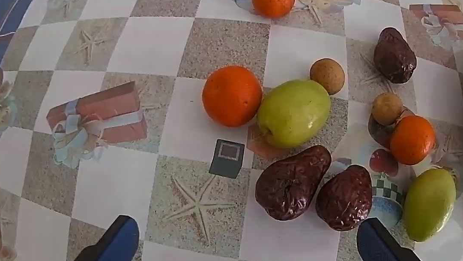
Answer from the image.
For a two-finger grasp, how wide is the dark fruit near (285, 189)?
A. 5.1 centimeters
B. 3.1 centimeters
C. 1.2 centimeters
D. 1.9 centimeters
B. 3.1 centimeters

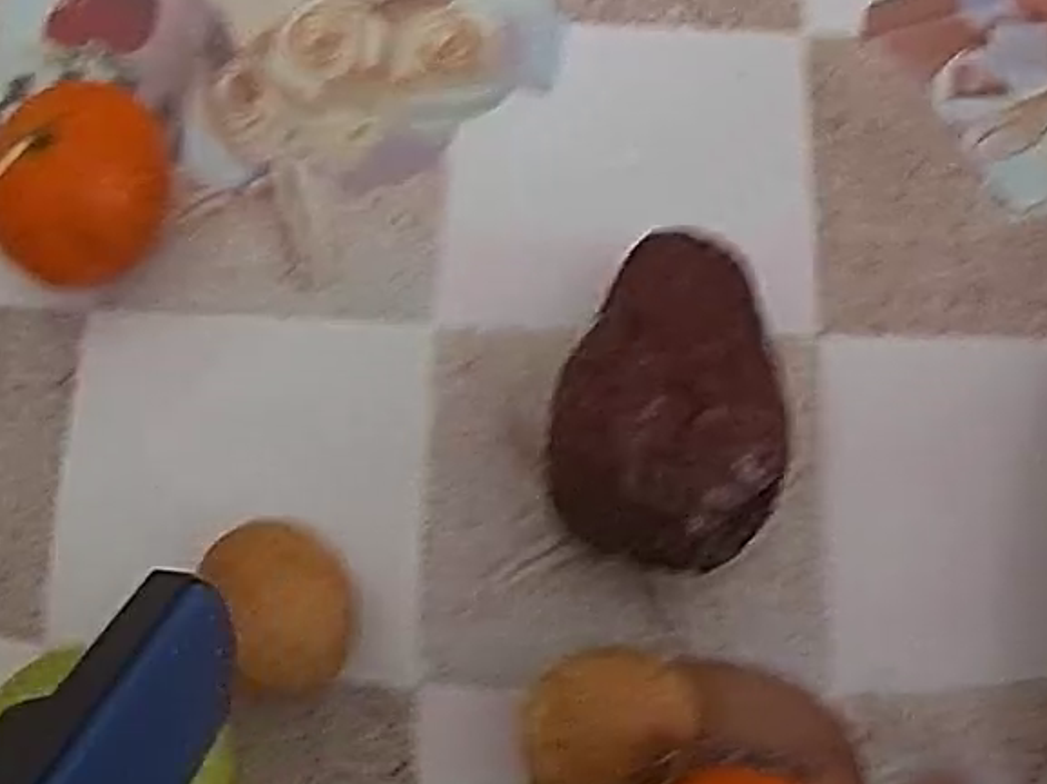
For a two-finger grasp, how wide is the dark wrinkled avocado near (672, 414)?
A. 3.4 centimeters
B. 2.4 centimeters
A. 3.4 centimeters

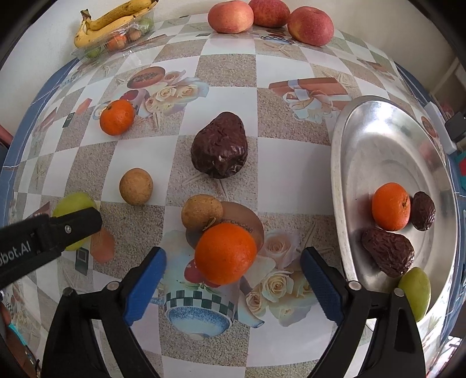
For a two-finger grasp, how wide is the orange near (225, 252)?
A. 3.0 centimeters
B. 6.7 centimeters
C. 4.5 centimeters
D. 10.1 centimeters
A. 3.0 centimeters

